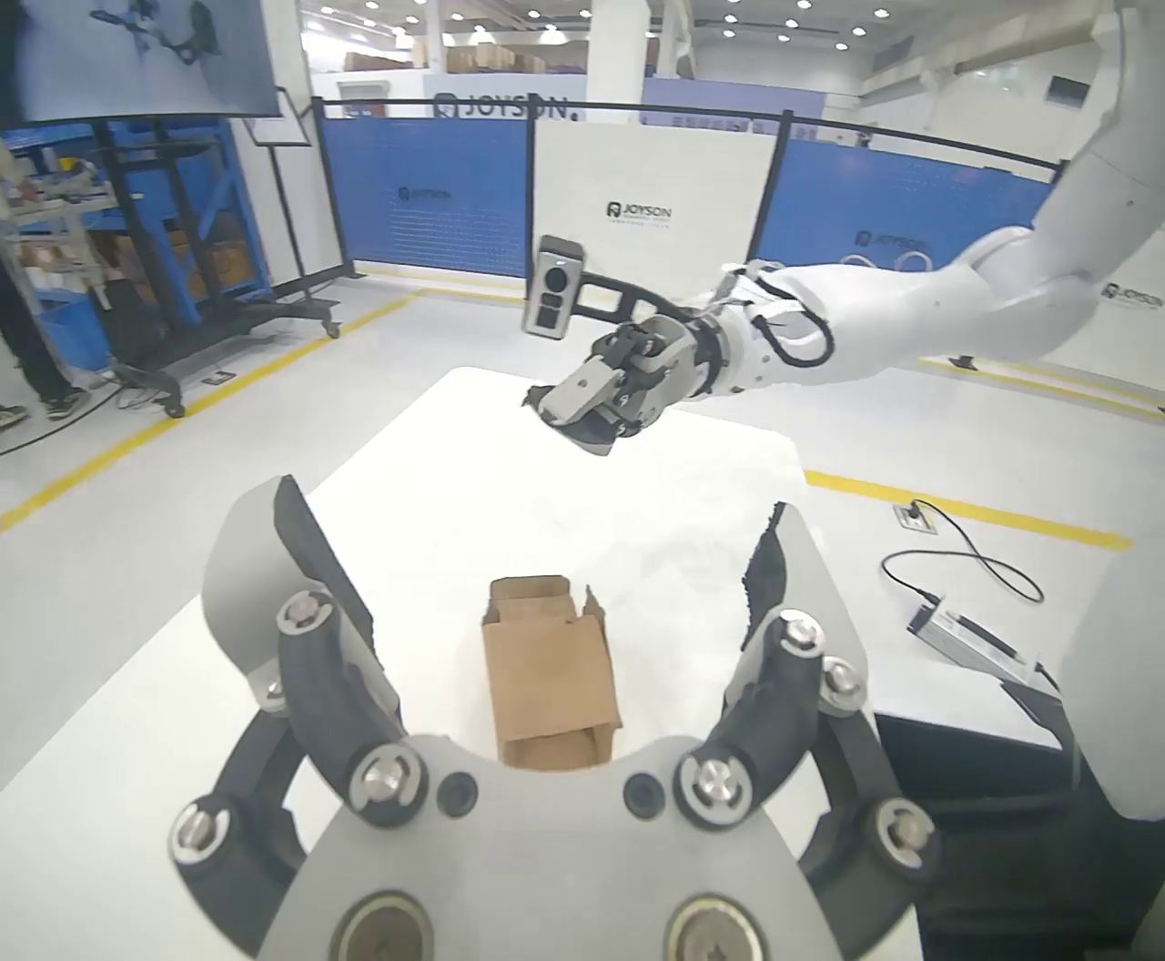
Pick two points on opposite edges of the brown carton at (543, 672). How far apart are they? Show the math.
Real span ≈ 7.9 cm
Endpoints: (489, 680), (610, 664)
Apparent span = sqrt((610 - 489)^2 + (680 - 664)^2) = 122 px
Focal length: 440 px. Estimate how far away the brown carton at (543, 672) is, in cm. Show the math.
Depth = focal length * real span / apparent span = 440 * 7.9 / 122 = 28.5 cm
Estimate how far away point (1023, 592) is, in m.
1.228
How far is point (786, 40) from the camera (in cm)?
320.9
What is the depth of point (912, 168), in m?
2.166
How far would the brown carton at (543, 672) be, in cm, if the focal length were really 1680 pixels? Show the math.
Depth = focal length * real span / apparent span = 1680 * 7.9 / 122 = 108.8 cm
